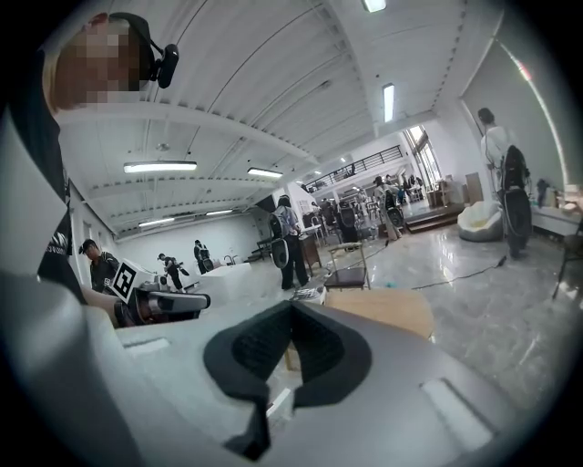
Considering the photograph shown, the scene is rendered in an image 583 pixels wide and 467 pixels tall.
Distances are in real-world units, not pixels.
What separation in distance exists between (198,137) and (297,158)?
274.3 cm

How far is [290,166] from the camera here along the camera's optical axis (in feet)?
13.853

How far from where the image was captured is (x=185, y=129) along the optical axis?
1.445 m

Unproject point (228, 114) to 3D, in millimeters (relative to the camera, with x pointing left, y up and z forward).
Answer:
(952, 1761, 1561)

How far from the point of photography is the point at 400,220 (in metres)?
2.663

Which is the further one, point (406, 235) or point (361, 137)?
point (361, 137)

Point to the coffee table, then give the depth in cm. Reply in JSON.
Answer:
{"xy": [387, 313], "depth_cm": 60.5}

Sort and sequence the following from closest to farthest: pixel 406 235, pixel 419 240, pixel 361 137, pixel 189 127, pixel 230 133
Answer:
pixel 189 127 → pixel 230 133 → pixel 419 240 → pixel 406 235 → pixel 361 137

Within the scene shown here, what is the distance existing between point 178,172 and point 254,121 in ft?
6.478

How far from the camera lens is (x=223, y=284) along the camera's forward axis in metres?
2.557

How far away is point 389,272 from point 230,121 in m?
3.305

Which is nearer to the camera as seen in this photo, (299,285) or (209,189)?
(299,285)

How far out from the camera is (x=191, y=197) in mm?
3736

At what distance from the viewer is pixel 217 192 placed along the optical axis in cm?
422.2

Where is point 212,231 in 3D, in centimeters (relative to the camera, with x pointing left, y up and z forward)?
(307.5, 6.0, 489.3)

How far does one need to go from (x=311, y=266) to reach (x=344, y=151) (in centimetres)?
353.3

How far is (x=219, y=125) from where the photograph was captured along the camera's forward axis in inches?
61.03

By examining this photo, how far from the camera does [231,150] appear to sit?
2.472 m
